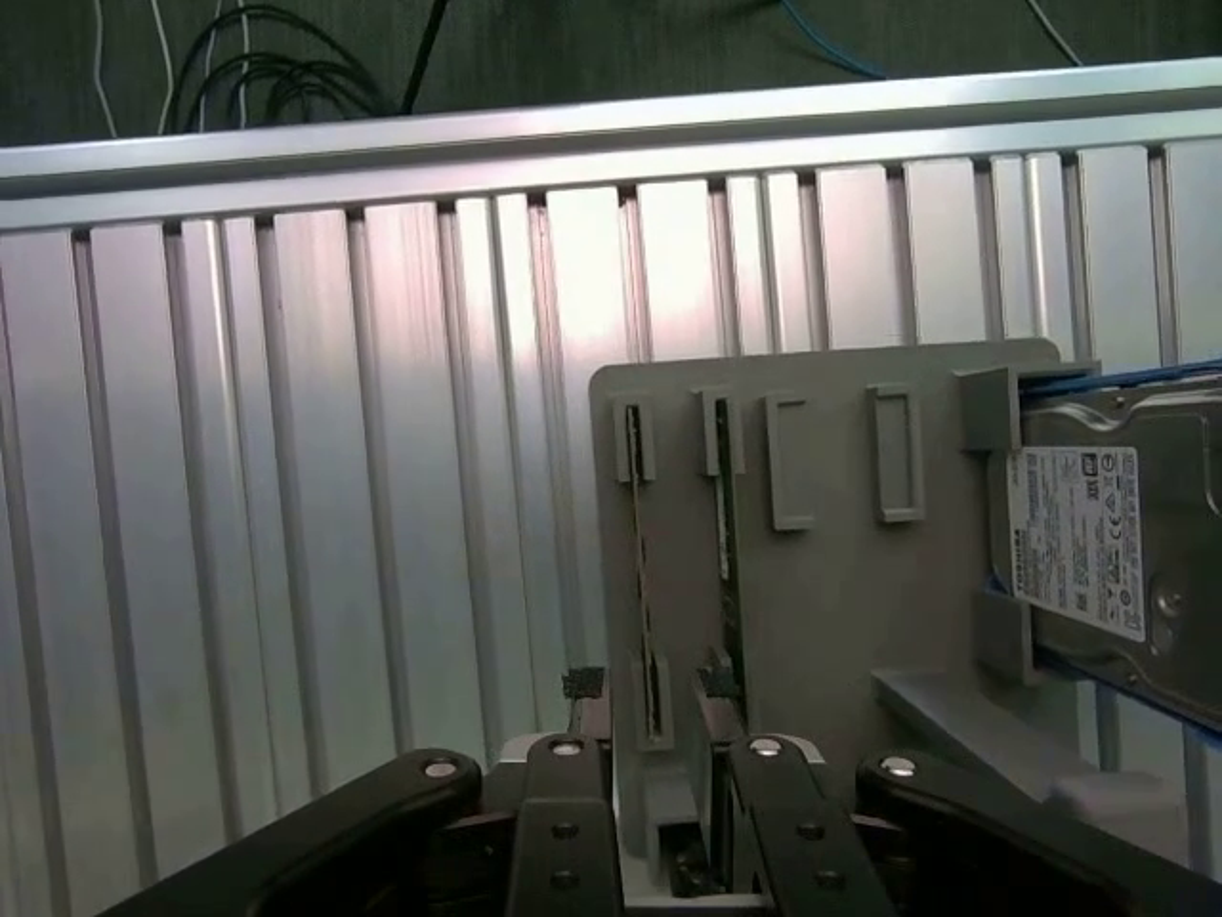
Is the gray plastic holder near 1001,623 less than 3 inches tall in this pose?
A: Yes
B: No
A
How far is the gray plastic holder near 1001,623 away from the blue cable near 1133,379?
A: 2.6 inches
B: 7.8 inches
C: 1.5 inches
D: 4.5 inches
D
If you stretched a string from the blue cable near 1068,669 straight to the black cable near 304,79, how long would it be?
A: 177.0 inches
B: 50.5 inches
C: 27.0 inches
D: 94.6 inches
B
